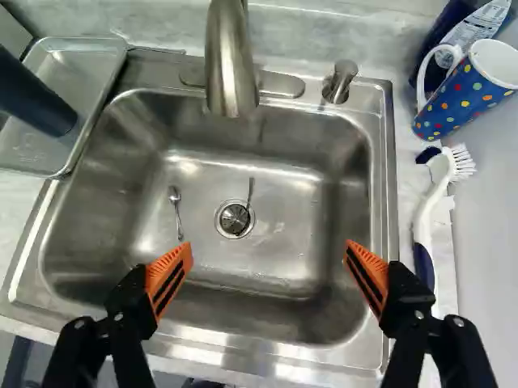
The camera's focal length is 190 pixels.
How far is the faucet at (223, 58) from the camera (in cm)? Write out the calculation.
True size ≈ 4.2 cm
Endpoints: (206, 59), (252, 57)
Apparent size = √((252 - 206)² + (59 - 57)²) = 46 px
Distance = focal length · true size / apparent size = 190 · 4.2 / 46 = 17.3 cm
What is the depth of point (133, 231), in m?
0.499
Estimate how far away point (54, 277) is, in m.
0.312
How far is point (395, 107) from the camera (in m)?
0.388
